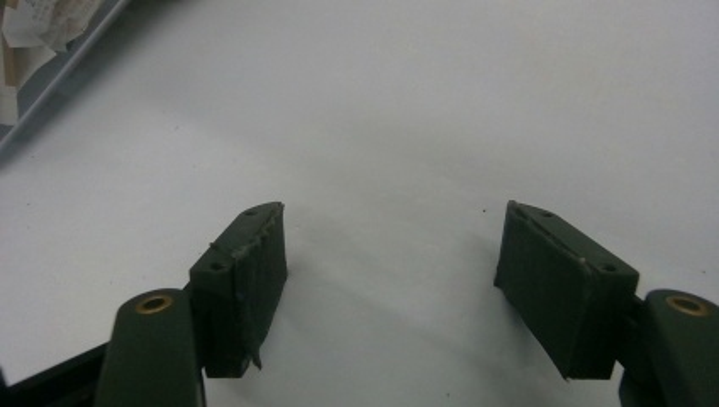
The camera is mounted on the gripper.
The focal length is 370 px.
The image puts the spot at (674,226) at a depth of 114 millimetres.
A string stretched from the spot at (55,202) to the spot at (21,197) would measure 12 millimetres.
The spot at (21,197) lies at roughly 119 millimetres from the camera.
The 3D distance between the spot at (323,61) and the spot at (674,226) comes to 134 millimetres.
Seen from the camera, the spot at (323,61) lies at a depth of 148 millimetres.
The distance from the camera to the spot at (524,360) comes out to 96 millimetres.
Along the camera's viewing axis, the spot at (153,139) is 129 millimetres out.
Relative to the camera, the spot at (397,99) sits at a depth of 138 millimetres.
